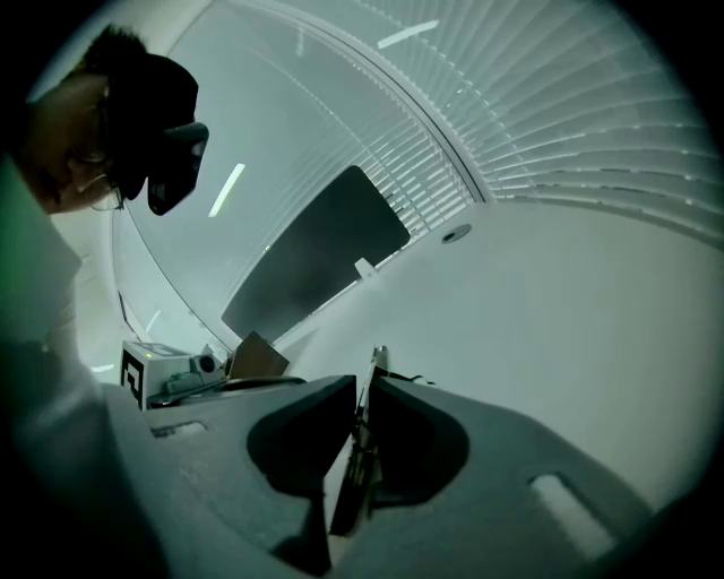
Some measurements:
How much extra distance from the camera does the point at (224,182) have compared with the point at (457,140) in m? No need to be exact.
about 0.09 metres
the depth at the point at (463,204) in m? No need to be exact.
about 0.40 metres
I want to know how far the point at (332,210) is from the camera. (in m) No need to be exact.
about 0.42 metres
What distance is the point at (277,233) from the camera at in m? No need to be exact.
about 0.47 metres
